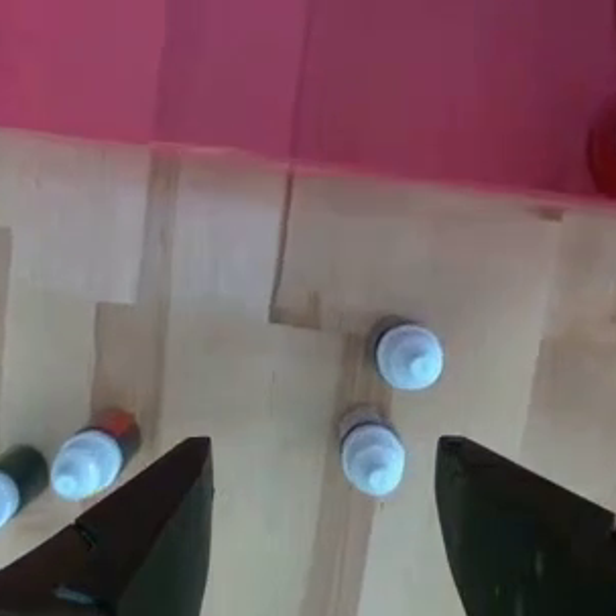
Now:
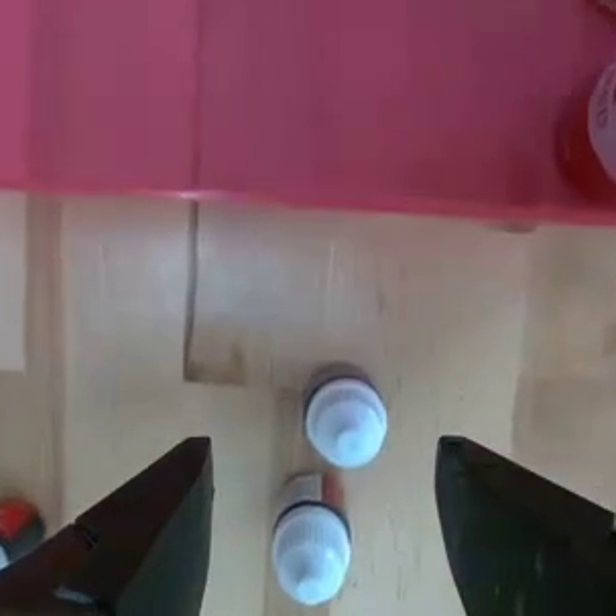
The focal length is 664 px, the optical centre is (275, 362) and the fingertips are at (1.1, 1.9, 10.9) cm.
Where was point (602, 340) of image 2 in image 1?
[611, 311]
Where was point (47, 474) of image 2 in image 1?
[148, 390]
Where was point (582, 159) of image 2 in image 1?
[608, 162]
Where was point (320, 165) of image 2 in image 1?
[394, 148]
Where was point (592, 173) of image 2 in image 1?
out of view
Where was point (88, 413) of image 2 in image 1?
[186, 344]
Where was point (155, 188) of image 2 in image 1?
[258, 155]
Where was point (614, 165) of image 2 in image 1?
out of view
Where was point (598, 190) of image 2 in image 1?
out of view
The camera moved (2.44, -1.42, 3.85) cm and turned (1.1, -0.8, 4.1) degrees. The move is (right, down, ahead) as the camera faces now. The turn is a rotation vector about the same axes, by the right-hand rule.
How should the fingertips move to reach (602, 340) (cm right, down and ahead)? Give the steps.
In image 1: (611, 311)
Lens distortion: small
Corrected for the turn = (611, 311) rotated by (-1.1, 0.8, -4.1) degrees = (618, 299)
Shift in y = 299 − 340 = -41 px
Pixels from centre = 299 − 362 = -63 px
Depth = (focal length × move down − pixels from centre × move ahead) / shift = (664 × (-1.42) − (-63) × 3.85) / (-41) = (-942.88 − (-242.55)) / (-41) = -700.33 / (-41) = 17.1 cm
Right of the camera = (x − centre x) × depth / focal length = (602 − 275) × 17.1 / 664 = 8.4 cm
Down from the camera = (y − centre y) × depth / focal length = (340 − 362) × 17.1 / 664 = -0.6 cm
Offset = (right, down, depth) − fingertips = (8.4, -0.6, 17.1) − (1.1, 1.9, 10.9) = (7.3, -2.5, 6.2) cm
Is that point where the fingertips would close? no
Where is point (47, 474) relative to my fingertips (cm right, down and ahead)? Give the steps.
In image 1: (148, 390)
Lens distortion: small
Corrected for the turn = (148, 390) rotated by (-1.1, 0.8, -4.1) degrees = (160, 411)
Shift in x = 160 − 47 = 113 px
Pixels from centre = 160 − 275 = -115 px
Depth = (focal length × move right − pixels from centre × move ahead) / shift = (664 × 2.44 − (-115) × 3.85) / 113 = (1620.16 − (-442.75)) / 113 = 2062.91 / 113 = 18.3 cm
Right of the camera = (x − centre x) × depth / focal length = (47 − 275) × 18.3 / 664 = -6.3 cm
Down from the camera = (y − centre y) × depth / focal length = (474 − 362) × 18.3 / 664 = 3.1 cm
Offset = (right, down, depth) − fingertips = (-6.3, 3.1, 18.3) − (1.1, 1.9, 10.9) = (-7.4, 1.2, 7.4) cm
Is that point where the fingertips would close? no
